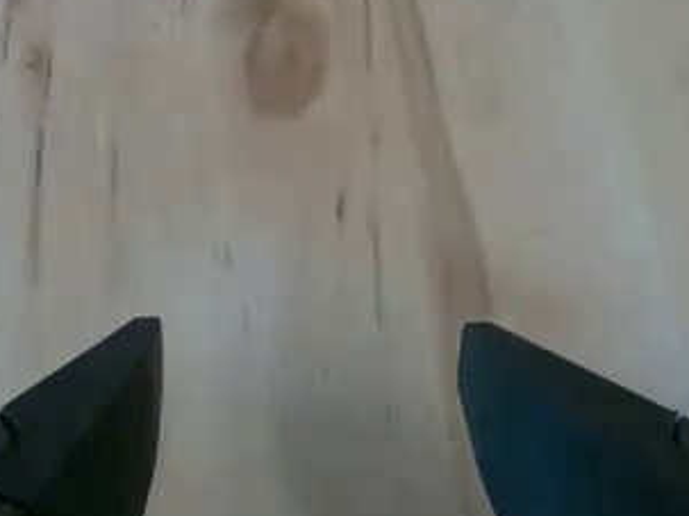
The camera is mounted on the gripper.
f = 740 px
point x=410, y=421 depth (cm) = 12.7
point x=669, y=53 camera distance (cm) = 16.4
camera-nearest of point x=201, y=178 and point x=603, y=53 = point x=201, y=178
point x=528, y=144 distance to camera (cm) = 15.0
